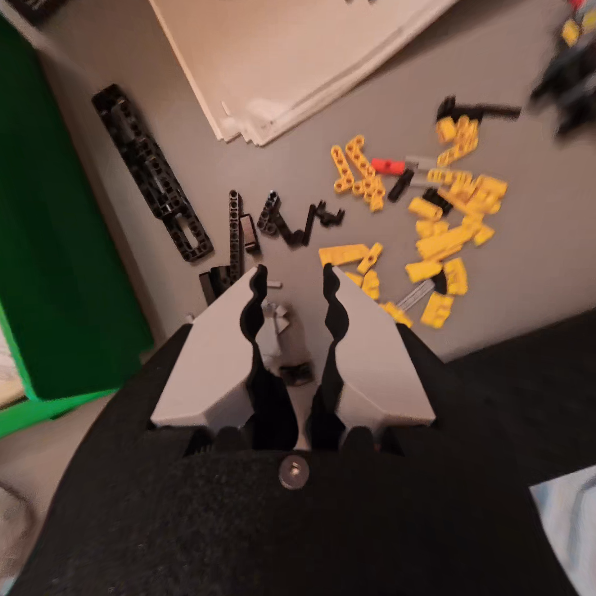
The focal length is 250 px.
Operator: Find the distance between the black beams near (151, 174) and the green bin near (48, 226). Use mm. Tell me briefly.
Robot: Somewhere around 80 millimetres.
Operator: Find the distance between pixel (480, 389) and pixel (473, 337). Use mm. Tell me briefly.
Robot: Somewhere around 39 millimetres.
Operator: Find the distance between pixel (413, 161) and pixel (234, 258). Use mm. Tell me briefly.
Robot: Somewhere around 154 millimetres.
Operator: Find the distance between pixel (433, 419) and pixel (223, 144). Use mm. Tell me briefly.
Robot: Somewhere around 224 millimetres.
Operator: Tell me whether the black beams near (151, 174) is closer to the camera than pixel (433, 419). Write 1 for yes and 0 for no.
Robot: 0
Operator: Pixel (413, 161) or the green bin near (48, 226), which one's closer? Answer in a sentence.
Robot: That would be the green bin near (48, 226).
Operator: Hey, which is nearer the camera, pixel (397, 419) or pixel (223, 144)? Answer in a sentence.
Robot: Pixel (397, 419) is nearer the lens.
